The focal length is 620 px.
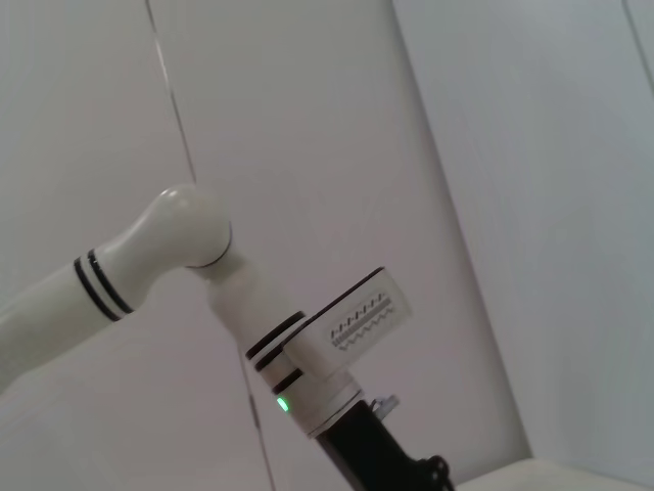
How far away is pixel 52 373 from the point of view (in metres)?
0.75

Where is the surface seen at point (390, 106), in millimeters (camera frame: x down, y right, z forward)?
(-208, 85, 919)

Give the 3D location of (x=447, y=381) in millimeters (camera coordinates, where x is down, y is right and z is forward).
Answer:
(191, 162, 887)

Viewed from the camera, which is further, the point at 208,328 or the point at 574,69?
the point at 208,328

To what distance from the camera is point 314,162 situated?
34.33 inches

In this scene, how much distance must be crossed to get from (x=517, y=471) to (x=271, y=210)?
49.7 centimetres

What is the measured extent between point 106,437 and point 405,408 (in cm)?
38.8

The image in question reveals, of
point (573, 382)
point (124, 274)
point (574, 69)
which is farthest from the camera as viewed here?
point (573, 382)

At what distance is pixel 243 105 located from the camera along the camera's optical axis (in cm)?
85.1

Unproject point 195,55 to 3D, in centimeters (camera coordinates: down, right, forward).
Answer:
(-25.8, -18.6, 83.9)

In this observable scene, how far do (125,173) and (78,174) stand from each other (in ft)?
0.18

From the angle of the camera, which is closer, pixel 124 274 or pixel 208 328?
pixel 124 274

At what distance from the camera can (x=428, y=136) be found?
3.056ft

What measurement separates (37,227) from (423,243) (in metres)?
0.52

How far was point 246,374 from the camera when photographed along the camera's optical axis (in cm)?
81.4

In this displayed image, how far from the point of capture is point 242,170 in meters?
0.84

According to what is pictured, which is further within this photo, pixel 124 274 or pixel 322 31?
pixel 322 31

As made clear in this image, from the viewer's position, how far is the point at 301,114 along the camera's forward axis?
87.5cm

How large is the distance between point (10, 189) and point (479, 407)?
0.69 m

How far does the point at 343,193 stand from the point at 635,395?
0.44m

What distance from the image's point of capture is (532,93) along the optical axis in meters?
0.70

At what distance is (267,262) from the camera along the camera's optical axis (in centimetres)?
83.7

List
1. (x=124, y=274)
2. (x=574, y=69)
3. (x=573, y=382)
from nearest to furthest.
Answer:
(x=124, y=274)
(x=574, y=69)
(x=573, y=382)
